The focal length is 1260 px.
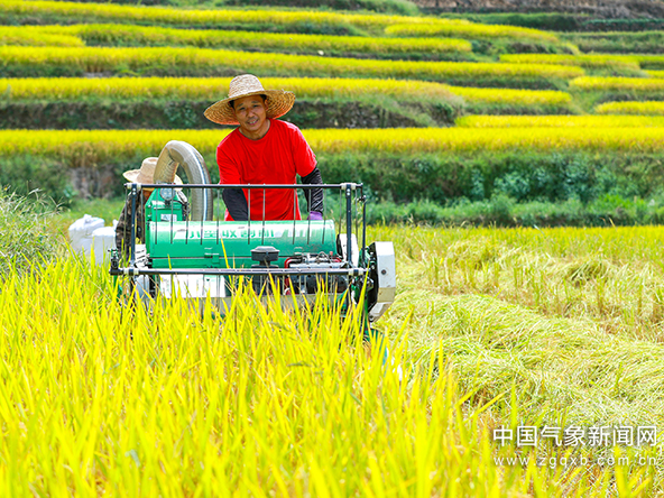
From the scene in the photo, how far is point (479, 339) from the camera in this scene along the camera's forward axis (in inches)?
278

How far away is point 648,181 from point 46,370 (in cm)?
1758

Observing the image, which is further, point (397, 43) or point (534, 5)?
point (534, 5)

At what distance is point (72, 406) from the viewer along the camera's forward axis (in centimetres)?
336

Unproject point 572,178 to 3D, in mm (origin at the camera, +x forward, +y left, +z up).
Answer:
(19910, -3803, 1108)

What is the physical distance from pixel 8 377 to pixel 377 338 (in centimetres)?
199

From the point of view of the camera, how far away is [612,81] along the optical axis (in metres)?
36.4

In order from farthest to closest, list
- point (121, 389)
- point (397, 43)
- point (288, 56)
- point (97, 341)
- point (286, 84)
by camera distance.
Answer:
point (397, 43)
point (288, 56)
point (286, 84)
point (97, 341)
point (121, 389)

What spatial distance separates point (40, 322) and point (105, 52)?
2457 cm

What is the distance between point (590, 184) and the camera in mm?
20053

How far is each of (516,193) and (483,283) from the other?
33.4 feet

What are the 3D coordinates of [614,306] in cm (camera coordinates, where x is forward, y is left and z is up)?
(876, -196, -40)

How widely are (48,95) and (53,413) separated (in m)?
21.6

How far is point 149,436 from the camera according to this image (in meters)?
2.74

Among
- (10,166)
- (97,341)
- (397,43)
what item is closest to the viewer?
(97,341)

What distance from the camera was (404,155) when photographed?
65.3ft

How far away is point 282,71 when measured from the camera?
30.4 meters

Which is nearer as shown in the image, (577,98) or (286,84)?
(286,84)

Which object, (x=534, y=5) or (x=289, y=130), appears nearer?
(x=289, y=130)

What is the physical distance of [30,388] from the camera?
12.1 feet

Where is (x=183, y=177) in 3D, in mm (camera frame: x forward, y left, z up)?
(20198, 2390, 1145)

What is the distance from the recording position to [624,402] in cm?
560

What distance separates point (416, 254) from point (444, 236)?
130 cm
